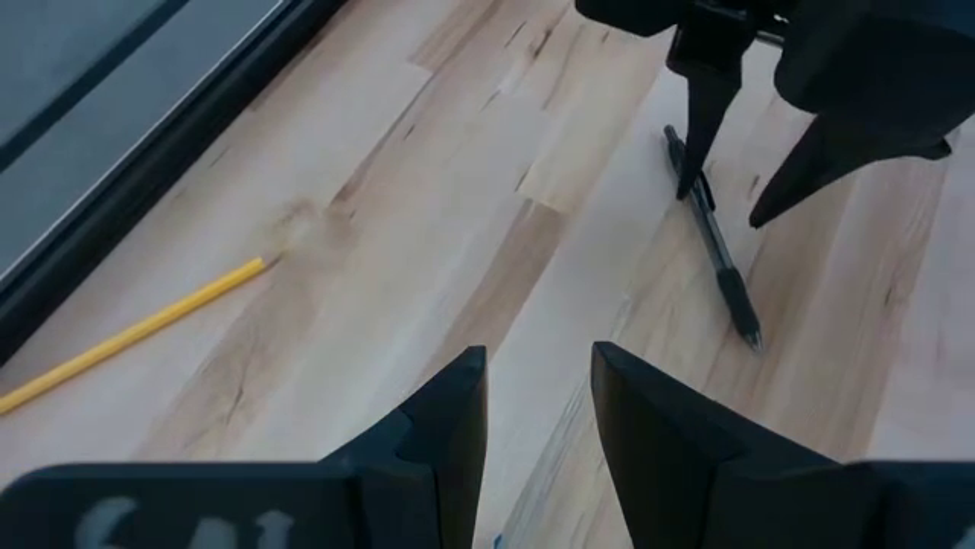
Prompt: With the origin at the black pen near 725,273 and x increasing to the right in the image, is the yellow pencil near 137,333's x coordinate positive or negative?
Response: negative

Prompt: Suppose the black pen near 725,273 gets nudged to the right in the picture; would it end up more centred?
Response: no

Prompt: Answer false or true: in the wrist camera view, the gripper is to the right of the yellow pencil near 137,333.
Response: true

